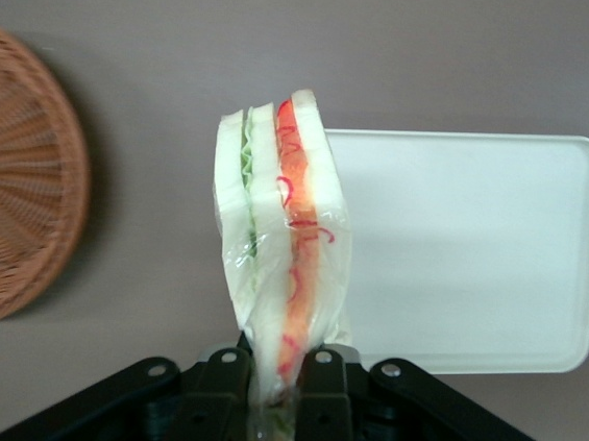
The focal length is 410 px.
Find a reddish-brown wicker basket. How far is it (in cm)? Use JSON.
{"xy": [24, 211], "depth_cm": 39.8}
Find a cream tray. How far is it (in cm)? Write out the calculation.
Pixel: (472, 252)
Edges: (461, 373), (468, 134)
Apparent size = √((468 - 461)² + (373 - 134)²) = 239 px
Real size ≈ 26.6 cm
Distance = focal length × real size / apparent size = 410 × 26.6 / 239 = 45.6 cm
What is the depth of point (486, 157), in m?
0.43
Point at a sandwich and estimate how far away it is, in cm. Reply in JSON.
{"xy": [283, 252], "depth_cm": 13.8}
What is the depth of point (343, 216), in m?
0.15
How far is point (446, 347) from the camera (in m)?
0.45
